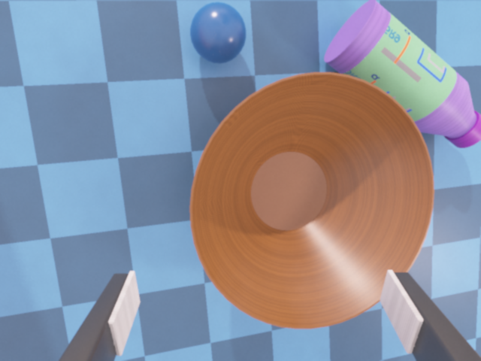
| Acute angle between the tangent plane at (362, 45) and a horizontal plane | 31 deg |
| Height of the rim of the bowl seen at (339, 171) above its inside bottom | 2.4 inches |
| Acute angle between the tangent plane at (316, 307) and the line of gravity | 37 deg |
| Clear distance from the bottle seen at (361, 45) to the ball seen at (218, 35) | 2.6 inches |
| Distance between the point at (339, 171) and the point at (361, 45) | 3.9 inches |
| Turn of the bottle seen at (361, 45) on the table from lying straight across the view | 32 deg |
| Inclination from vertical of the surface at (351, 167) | 43 deg |
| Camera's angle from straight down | 14 deg |
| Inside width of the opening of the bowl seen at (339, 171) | 6.8 inches |
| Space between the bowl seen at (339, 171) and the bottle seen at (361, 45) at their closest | 1.0 inches |
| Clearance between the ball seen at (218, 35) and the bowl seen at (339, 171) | 1.7 inches |
